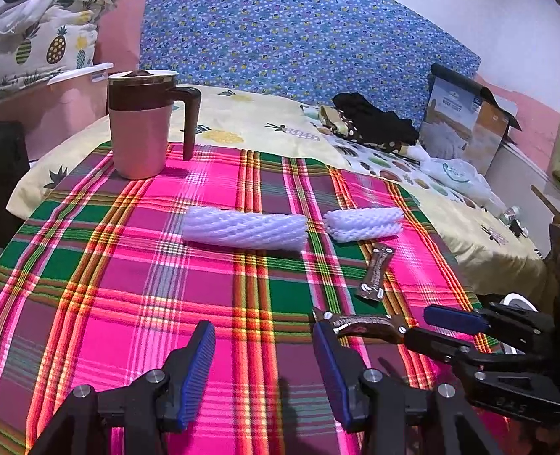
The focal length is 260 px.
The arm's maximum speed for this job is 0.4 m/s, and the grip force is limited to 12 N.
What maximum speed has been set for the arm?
0.4 m/s

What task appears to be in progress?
Picking up or sorting small items on a bed

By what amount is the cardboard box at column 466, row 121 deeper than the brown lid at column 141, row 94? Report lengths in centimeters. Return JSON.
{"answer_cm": 72.3}

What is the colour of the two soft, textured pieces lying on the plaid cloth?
Pale lavender

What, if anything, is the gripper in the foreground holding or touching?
The gripper in the foreground does not appear to be holding anything.

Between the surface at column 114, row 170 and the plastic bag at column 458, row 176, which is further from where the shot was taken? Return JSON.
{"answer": "plastic bag at column 458, row 176"}

